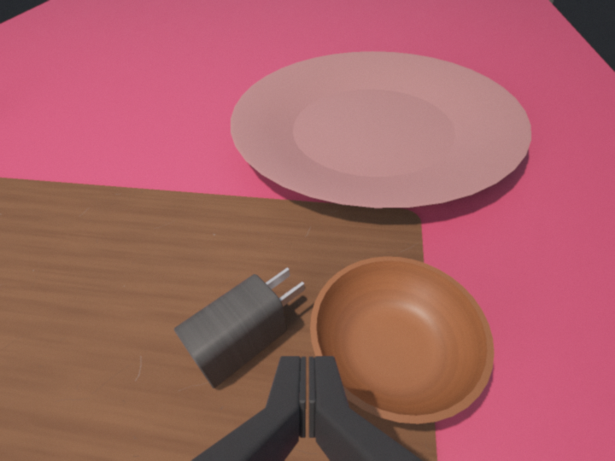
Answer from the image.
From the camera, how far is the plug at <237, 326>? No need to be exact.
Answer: 7 inches, roughly.
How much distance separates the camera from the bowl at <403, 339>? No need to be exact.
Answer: I'd estimate 7 inches.
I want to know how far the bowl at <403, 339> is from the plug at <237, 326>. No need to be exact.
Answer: ~3 inches
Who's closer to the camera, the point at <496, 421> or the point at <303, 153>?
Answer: The point at <496, 421> sits closer.
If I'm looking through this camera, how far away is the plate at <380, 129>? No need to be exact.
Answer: About 13 inches.
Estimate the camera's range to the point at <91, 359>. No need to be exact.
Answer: Around 8 inches.
